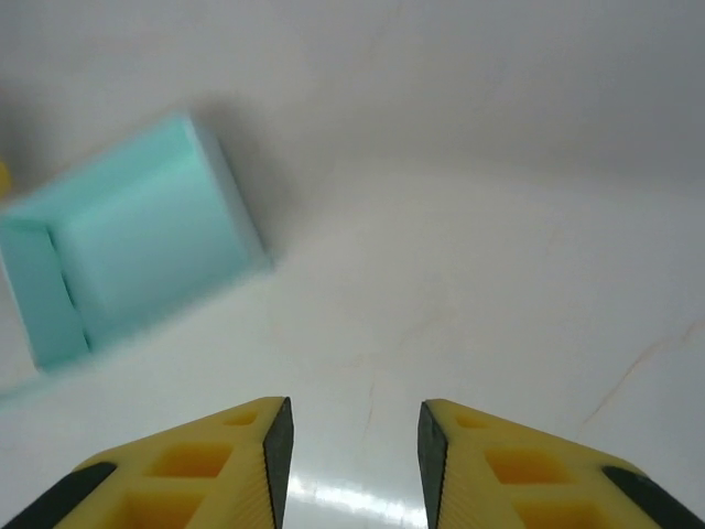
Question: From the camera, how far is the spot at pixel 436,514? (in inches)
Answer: The camera depth at the spot at pixel 436,514 is 3.1 inches.

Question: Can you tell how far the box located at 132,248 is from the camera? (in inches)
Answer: The estimated depth of the box located at 132,248 from the camera is 11.9 inches.

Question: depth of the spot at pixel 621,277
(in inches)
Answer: From where the picture was taken, the spot at pixel 621,277 is about 9.9 inches away.

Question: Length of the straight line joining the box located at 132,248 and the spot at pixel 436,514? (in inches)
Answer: The spot at pixel 436,514 lies at a distance from the box located at 132,248 of about 11.3 inches.

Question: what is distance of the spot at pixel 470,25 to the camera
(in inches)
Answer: In this image, the depth of the spot at pixel 470,25 is roughly 10.8 inches.

